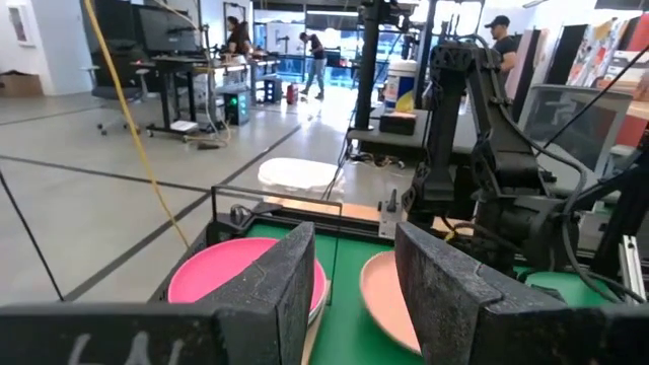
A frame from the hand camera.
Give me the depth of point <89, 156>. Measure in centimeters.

332.0 centimeters

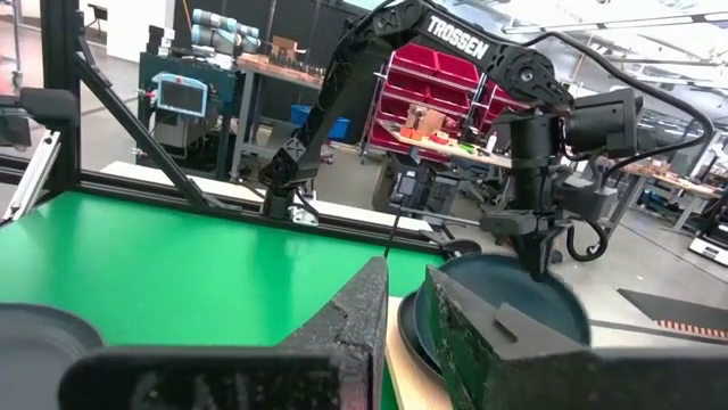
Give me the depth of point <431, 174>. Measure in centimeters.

304.3 centimeters

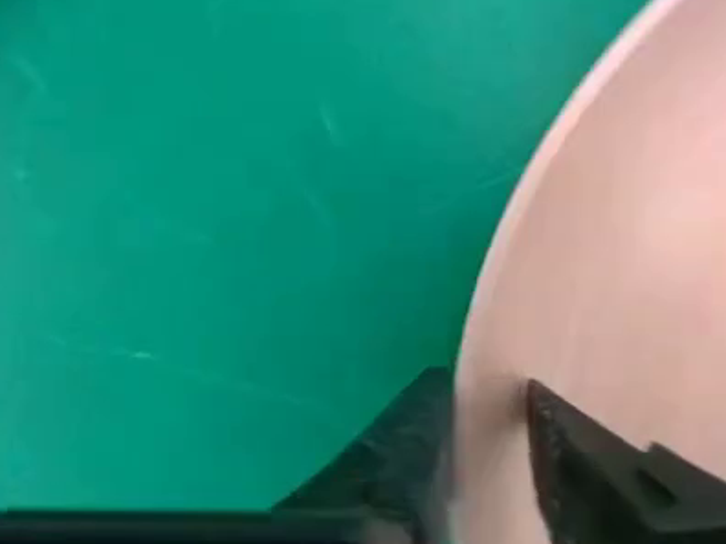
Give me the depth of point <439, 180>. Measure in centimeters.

10.7 centimeters

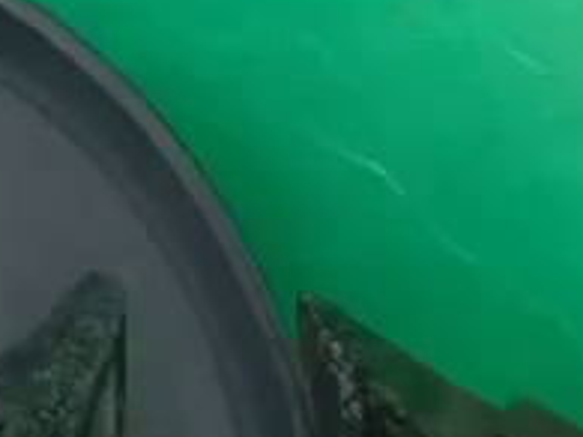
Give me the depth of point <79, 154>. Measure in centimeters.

15.4 centimeters

